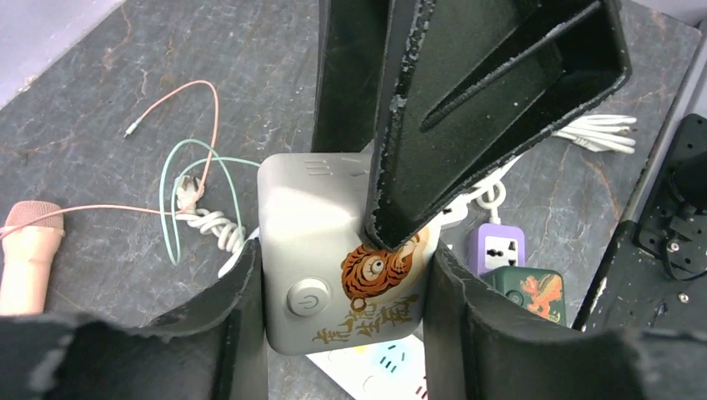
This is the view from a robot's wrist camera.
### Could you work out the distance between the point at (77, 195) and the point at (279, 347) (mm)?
422

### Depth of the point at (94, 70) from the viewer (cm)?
46.6

